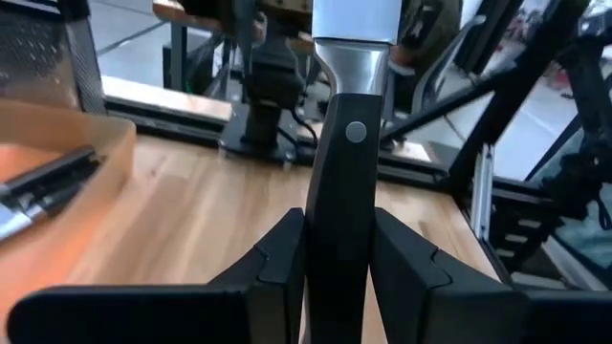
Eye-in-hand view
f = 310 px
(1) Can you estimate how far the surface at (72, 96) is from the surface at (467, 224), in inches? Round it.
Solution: 24 in
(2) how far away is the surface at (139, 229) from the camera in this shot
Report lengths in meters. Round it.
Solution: 0.36 m
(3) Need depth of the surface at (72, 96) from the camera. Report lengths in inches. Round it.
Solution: 16 in
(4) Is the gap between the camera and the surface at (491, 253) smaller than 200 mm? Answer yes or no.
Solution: no
